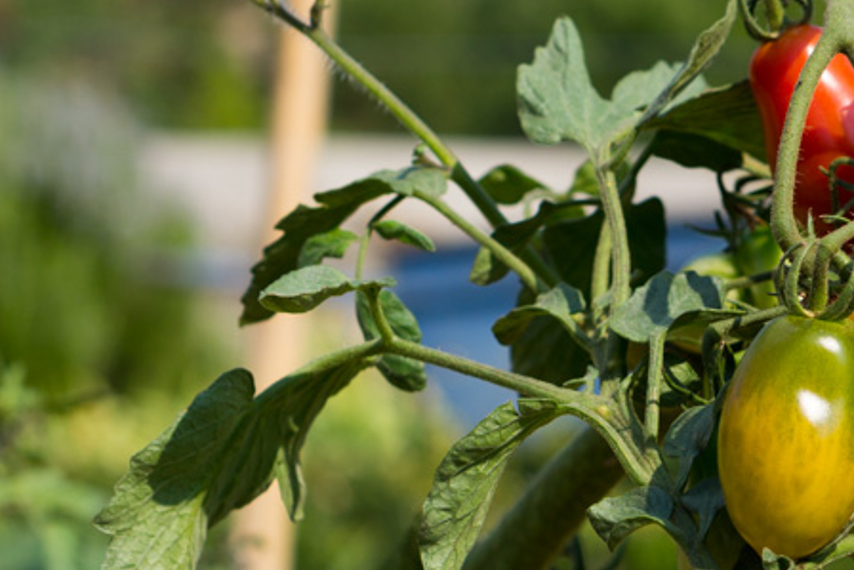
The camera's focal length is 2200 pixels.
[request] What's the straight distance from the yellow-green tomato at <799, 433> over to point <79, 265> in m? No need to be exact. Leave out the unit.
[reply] 3.6
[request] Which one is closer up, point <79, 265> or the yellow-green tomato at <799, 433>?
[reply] yellow-green tomato at <799, 433>
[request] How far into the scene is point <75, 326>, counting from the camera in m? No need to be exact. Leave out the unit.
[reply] 3.8
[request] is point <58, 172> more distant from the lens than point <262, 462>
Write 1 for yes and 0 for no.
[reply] 1
